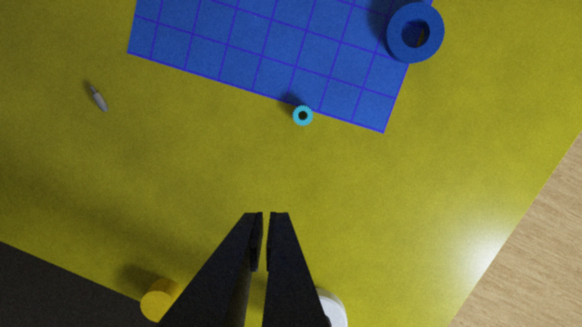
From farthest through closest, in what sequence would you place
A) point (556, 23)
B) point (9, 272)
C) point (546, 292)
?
point (546, 292), point (9, 272), point (556, 23)

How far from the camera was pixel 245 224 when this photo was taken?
0.130 metres

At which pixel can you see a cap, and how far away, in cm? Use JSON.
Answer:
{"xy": [159, 298], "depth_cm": 45.8}

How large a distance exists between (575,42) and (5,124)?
2.312ft

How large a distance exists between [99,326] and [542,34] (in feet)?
2.658

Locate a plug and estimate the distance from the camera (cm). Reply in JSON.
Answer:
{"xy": [99, 99], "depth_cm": 42.3}

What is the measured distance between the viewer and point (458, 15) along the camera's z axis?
402 mm

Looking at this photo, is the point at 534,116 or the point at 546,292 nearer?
the point at 534,116

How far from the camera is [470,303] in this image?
1.368 metres

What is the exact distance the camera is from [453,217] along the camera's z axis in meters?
0.456

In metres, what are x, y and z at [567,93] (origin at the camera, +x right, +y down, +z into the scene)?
(0.334, -0.085, 0.418)

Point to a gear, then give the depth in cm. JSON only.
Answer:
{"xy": [306, 119], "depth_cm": 41.7}

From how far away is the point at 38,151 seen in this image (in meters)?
0.450

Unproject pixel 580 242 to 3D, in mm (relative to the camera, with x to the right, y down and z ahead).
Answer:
(1088, 299, 1301)

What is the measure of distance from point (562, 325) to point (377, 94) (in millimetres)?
1548

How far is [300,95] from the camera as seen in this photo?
0.426m

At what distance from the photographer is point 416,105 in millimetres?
426

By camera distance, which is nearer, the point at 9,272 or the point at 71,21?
the point at 71,21

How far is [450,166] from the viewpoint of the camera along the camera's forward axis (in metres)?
0.441

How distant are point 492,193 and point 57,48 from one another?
1.879ft
